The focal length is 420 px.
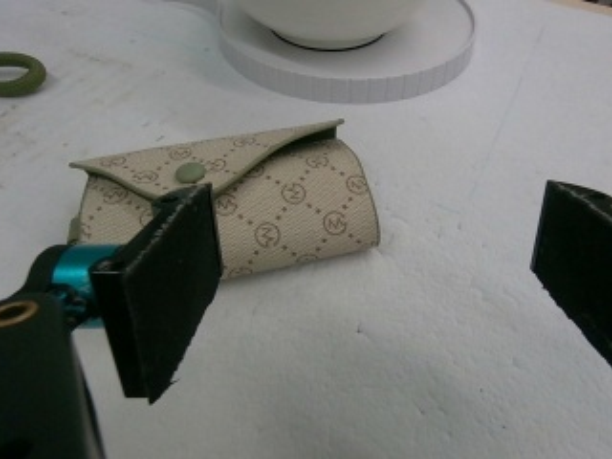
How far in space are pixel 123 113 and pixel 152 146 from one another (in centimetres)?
3.4

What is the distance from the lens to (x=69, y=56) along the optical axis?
10.48 inches

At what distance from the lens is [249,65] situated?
240mm

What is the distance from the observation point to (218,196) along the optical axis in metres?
0.15

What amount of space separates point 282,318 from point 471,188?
103 mm

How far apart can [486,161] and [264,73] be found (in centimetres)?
12.9

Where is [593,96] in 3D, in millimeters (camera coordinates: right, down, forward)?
(168, -78, 226)

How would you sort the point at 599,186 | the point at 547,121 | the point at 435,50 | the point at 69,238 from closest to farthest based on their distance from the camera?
the point at 69,238, the point at 599,186, the point at 547,121, the point at 435,50

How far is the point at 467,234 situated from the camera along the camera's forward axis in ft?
0.55

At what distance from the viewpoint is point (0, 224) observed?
0.18 m

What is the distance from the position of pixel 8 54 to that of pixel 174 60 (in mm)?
87

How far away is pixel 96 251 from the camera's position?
8.3cm

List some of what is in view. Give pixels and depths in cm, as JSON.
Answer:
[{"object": "pouch", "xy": [274, 205], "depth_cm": 14.8}]

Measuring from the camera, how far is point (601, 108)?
0.22m

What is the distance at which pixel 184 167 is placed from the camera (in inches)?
5.84

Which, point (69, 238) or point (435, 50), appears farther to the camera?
point (435, 50)

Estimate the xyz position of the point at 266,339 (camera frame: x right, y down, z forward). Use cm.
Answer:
(-1.3, 3.7, 14.2)

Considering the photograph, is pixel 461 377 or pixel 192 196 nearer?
pixel 192 196
